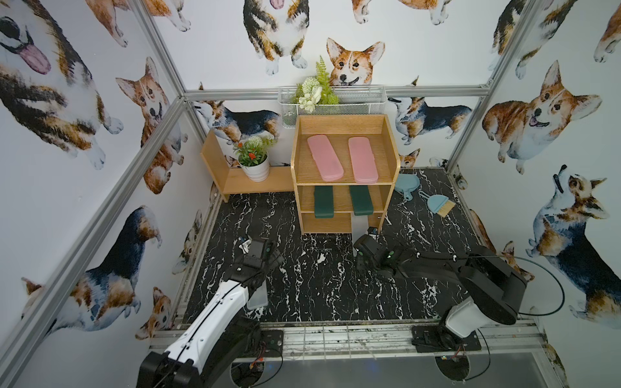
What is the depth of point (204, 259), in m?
0.943
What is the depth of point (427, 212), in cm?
107.6
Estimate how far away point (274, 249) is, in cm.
79.6
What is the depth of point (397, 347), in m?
0.750
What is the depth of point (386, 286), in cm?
86.8
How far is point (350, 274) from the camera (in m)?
0.899
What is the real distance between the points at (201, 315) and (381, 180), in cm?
58.0
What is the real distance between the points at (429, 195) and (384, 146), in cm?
42.5
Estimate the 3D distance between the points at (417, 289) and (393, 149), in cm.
50.7
